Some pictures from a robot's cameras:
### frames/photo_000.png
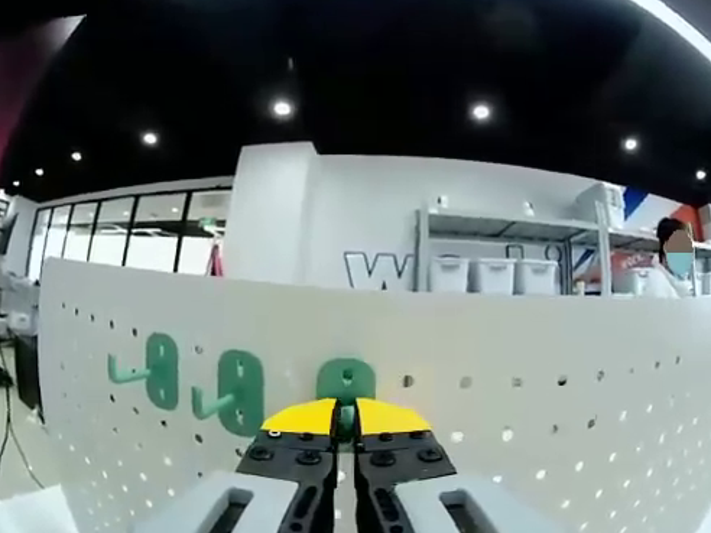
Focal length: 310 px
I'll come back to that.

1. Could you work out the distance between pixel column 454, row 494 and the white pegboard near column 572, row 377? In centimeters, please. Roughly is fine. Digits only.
13
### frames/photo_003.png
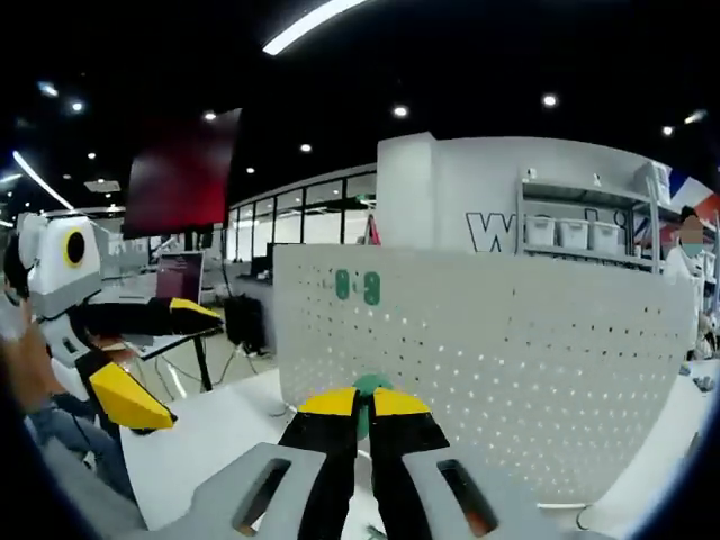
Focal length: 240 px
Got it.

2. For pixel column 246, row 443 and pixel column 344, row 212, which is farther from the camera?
pixel column 344, row 212
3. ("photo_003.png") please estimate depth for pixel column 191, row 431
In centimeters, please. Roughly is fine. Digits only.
32
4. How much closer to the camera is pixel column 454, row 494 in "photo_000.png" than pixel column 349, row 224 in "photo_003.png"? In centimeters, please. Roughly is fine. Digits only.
386
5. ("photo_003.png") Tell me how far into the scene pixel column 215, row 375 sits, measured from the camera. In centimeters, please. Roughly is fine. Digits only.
176
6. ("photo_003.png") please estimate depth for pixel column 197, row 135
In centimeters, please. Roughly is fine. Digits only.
49
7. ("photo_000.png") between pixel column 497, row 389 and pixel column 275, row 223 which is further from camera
pixel column 275, row 223
